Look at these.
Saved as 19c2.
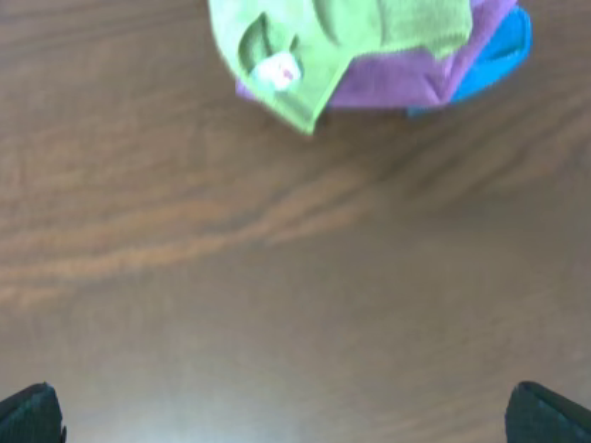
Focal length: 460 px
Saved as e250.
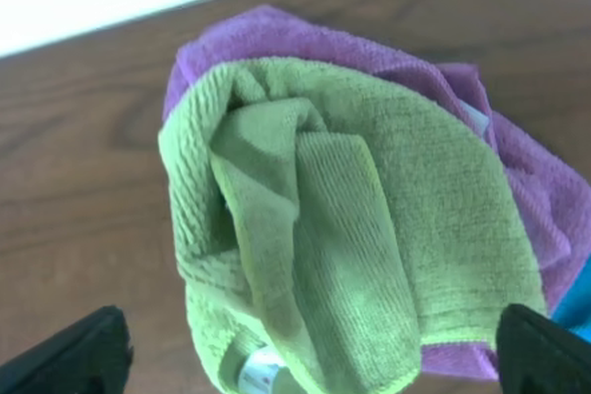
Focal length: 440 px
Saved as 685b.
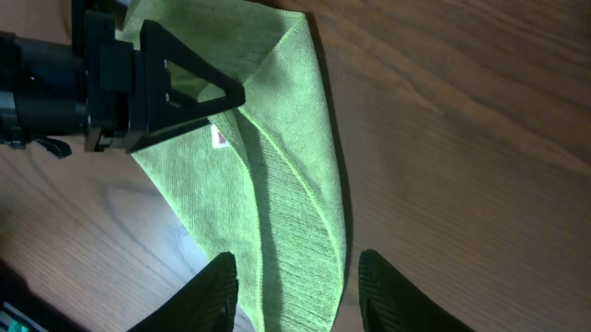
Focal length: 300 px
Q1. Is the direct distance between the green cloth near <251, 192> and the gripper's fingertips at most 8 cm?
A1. nope

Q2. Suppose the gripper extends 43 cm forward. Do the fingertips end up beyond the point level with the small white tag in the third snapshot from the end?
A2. yep

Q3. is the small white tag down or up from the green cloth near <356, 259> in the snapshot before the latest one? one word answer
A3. down

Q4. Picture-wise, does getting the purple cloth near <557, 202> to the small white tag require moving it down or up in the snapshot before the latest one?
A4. down

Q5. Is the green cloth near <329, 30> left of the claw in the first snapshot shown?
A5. nope

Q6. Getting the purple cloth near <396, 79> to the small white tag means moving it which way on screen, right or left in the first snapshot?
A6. left

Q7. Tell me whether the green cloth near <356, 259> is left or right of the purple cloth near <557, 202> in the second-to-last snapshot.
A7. left

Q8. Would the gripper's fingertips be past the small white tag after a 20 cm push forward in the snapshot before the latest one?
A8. yep

